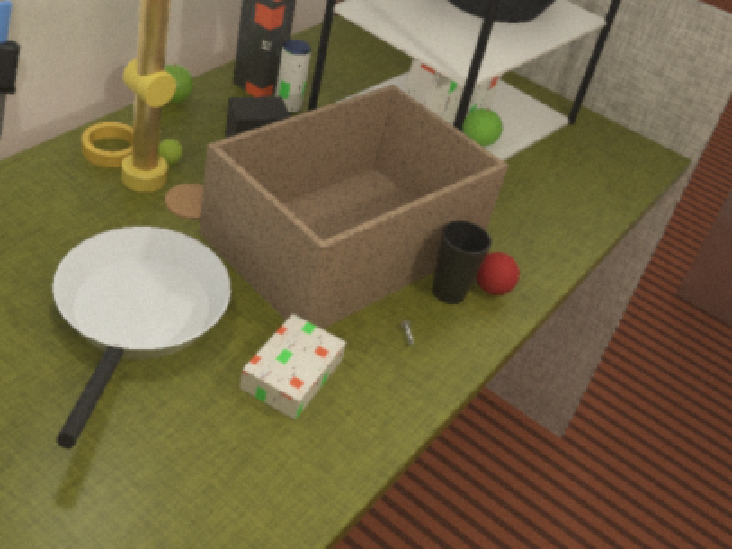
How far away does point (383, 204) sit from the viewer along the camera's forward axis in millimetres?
1557

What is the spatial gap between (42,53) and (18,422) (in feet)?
2.423

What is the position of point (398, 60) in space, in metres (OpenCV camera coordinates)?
(0.070, -0.462, 1.948)

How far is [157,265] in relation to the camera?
4.406ft

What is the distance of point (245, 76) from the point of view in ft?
5.660

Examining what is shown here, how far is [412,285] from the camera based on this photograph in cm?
142.4

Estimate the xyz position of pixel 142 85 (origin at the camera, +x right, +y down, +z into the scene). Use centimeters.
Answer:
(-33.3, -28.0, 133.0)

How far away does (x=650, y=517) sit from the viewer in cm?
231.3

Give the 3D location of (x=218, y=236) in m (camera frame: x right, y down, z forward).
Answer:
(-0.223, -0.057, 1.376)

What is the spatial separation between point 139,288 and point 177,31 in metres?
0.733

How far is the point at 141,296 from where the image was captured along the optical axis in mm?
1292

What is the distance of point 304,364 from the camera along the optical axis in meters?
1.214

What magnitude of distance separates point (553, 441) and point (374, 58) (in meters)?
1.108

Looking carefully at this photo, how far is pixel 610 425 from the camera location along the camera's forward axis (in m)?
2.505

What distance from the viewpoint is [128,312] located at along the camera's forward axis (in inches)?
49.81
